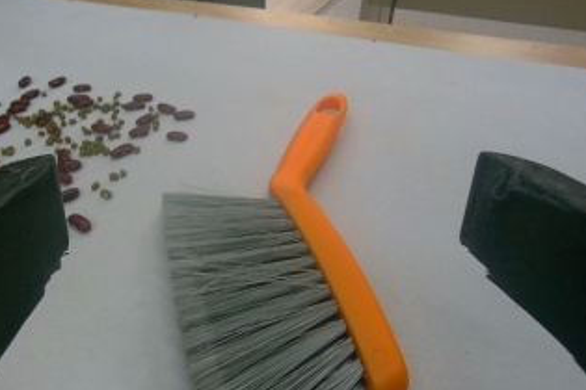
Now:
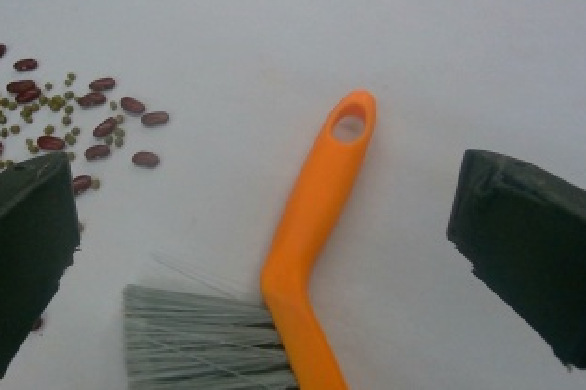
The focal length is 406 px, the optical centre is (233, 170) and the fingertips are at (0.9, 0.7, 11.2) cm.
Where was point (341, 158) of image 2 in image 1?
[325, 122]
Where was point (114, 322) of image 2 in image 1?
[152, 224]
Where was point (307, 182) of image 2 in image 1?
[302, 134]
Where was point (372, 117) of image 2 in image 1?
[345, 105]
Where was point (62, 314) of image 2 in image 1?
[107, 223]
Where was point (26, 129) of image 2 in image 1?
[81, 121]
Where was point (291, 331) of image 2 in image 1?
[296, 205]
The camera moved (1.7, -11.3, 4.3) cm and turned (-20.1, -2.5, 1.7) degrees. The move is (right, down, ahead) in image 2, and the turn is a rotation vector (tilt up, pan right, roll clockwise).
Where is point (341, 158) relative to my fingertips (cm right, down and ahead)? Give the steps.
In image 1: (325, 122)
Lens distortion: small
With the camera's turn undone = (325, 122) rotated by (20.1, 2.5, -1.7) degrees = (352, -41)
Disparity in y = -41 - 158 = -199 px
Pixels from centre = -41 - 170 = -211 px
Depth = (focal length * move down - pixels from centre * move ahead) / disparity = (406 * (-11.3) - (-211) * 4.3) / (-199) = (-4587.8 - (-907.3)) / (-199) = -3680.5 / (-199) = 18.5 cm
Right of the camera = (x - centre x) * depth / focal length = (341 - 233) * 18.5 / 406 = 4.9 cm
Down from the camera = (y - centre y) * depth / focal length = (158 - 170) * 18.5 / 406 = -0.5 cm
From the fingertips = (right, down, depth) - fingertips = (4.9, -0.5, 18.5) - (0.9, 0.7, 11.2) = (4.0, -1.2, 7.3) cm
Between the fingers? no
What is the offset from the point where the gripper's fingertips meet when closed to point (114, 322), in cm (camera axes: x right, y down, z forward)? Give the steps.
In image 1: (152, 224)
Lens distortion: small
With the camera's turn undone = (152, 224) rotated by (20.1, 2.5, -1.7) degrees = (169, 82)
Disparity in y = 82 - 322 = -240 px
Pixels from centre = 82 - 170 = -88 px
Depth = (focal length * move down - pixels from centre * move ahead) / disparity = (406 * (-11.3) - (-88) * 4.3) / (-240) = (-4587.8 - (-378.4)) / (-240) = -4209.4 / (-240) = 17.5 cm
Right of the camera = (x - centre x) * depth / focal length = (114 - 233) * 17.5 / 406 = -5.1 cm
Down from the camera = (y - centre y) * depth / focal length = (322 - 170) * 17.5 / 406 = 6.6 cm
From the fingertips = (right, down, depth) - fingertips = (-5.1, 6.6, 17.5) - (0.9, 0.7, 11.2) = (-6.0, 5.9, 6.3) cm
Between the fingers? no
